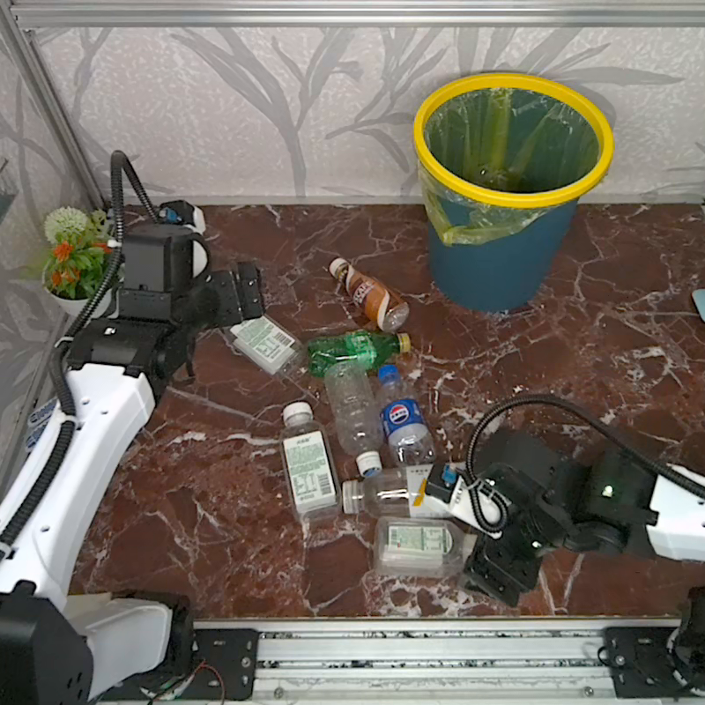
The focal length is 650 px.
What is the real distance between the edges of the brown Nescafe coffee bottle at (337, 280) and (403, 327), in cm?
13.8
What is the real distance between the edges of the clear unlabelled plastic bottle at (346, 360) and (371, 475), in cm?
17.0
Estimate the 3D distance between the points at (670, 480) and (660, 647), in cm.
35.7
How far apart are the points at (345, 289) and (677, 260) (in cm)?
59.4
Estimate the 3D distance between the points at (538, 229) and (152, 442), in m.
0.622
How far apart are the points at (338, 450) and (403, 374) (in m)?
0.167
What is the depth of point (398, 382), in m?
1.002
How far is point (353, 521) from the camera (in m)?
0.862
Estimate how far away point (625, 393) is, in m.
0.984
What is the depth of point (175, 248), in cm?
61.2
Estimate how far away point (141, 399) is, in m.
0.532
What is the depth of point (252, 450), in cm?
92.5
